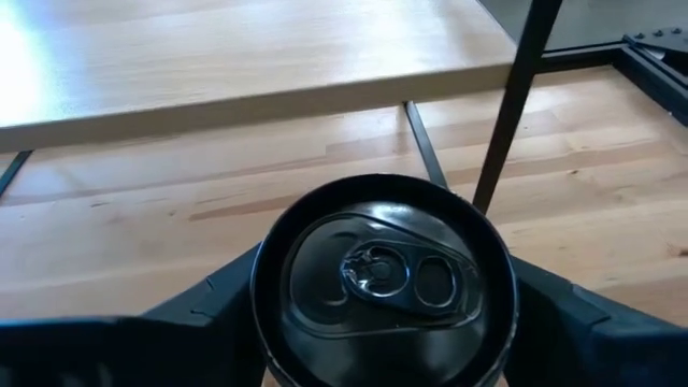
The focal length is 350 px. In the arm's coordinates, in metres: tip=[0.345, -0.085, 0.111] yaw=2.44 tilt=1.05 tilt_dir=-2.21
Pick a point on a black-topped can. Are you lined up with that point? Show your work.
Black-topped can: at (383, 272)
Going straight down, the gripper lands at: (384, 253)
Gap right in the picture ≈ -0.001 m
Gap up in the picture ≈ -0.018 m
Picture right, in the arm's axes = (cos(yaw), sin(yaw)) = (cos(2.44), sin(2.44)) = (-0.764, 0.645)
Picture up, in the arm's axes = (-sin(yaw), cos(yaw)) = (-0.645, -0.764)
Move = gap right * picture right + gap up * picture up = -0.001 * (-0.764, 0.645) + (-0.018) * (-0.645, -0.764) = (0.012, 0.013) m
Target = tip + move = (0.345, -0.085) + (0.012, 0.013) = (0.357, -0.072) m
Distance to move = sqrt(0.012^2 + 0.013^2) = 0.018 m
Lined up (within 0.02 m)? 0.018 < 0.02, so yes
